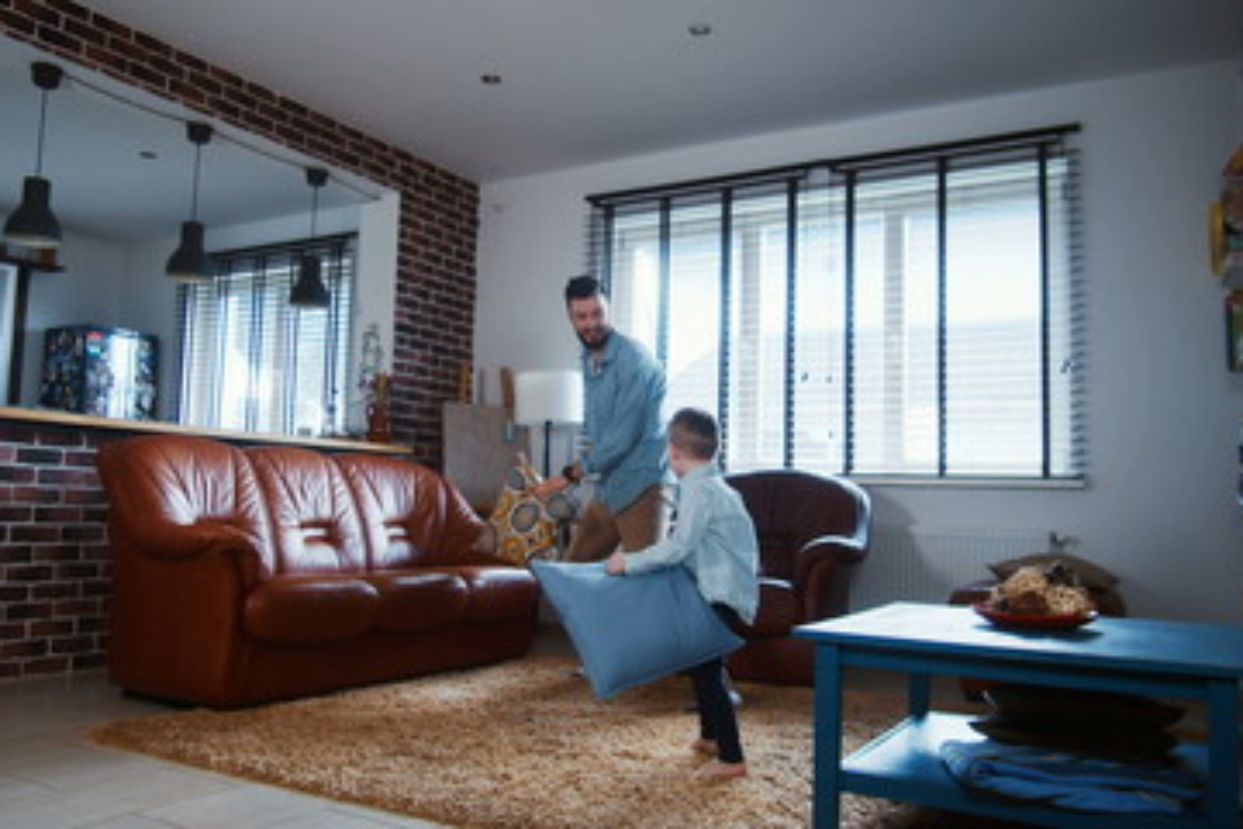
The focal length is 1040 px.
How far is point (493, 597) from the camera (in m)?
4.49
